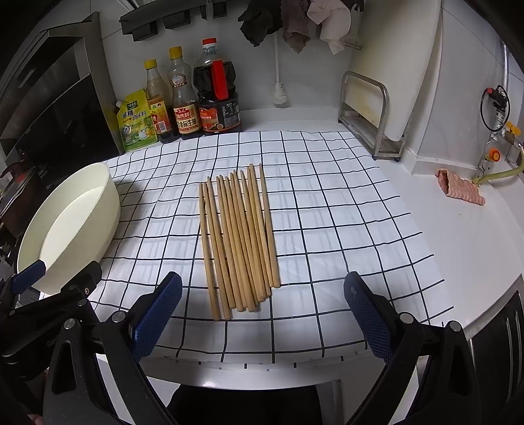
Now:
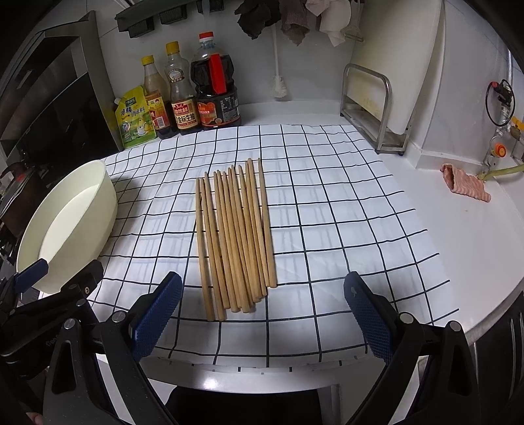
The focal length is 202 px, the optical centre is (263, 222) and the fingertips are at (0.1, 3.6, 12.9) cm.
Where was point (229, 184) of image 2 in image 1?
[232, 188]
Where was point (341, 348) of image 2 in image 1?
[342, 344]
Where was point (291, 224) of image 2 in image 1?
[292, 228]
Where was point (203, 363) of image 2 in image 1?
[210, 361]
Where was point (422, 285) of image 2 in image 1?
[417, 285]
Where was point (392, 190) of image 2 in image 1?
[388, 195]
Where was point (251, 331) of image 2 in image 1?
[256, 329]
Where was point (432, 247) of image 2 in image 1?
[427, 249]
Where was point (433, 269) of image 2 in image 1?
[428, 270]
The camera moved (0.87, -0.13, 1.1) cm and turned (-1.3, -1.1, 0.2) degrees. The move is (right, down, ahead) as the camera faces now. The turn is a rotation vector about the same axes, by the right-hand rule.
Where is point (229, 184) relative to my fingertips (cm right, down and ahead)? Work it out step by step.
Match in image 1: (232, 188)
Lens distortion: small
Without the rotation = (232, 188) rotated by (1.3, 1.1, -0.2) degrees = (236, 183)
Disparity in x = 236 − 229 = 7 px, too small to triangulate
Depth ≈ 31.3 cm
Right of the camera ≈ -5.4 cm
Down from the camera ≈ -6.2 cm
From the fingertips = (right, down, depth) − fingertips = (-5.4, -6.2, 31.3) − (0.1, 3.6, 12.9) = (-5.5, -9.8, 18.4) cm
Between the fingers? no
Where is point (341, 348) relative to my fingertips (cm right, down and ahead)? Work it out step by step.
Match in image 1: (342, 344)
Lens distortion: large, but it has little effect on this depth
Without the rotation = (342, 344) rotated by (1.3, 1.1, -0.2) degrees = (346, 338)
Disparity in y = 338 − 348 = -10 px
Pixels from centre = 338 − 222 = 116 px
Depth = (focal length × move down − pixels from centre × move ahead) ÷ disparity = (202 × (-0.13) − 116 × 1.1) ÷ (-10) = (-26.26 − 127.6) ÷ (-10) = -153.86 ÷ (-10) = 15.4 cm
Right of the camera ≈ 7.4 cm
Down from the camera ≈ 11.9 cm
From the fingertips = (right, down, depth) − fingertips = (7.4, 11.9, 15.4) − (0.1, 3.6, 12.9) = (7.3, 8.3, 2.5) cm
Between the fingers? no
